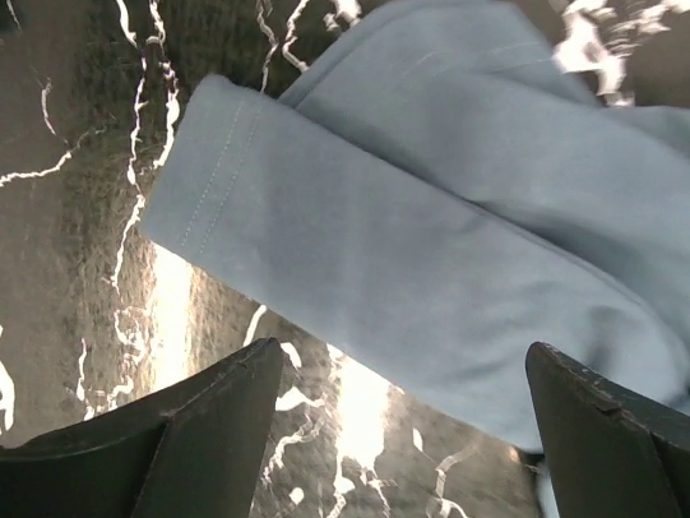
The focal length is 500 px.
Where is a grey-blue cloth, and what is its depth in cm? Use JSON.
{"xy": [438, 204], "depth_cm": 17.4}
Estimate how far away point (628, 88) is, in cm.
19.7
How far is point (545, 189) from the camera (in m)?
0.169
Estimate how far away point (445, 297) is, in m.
0.189
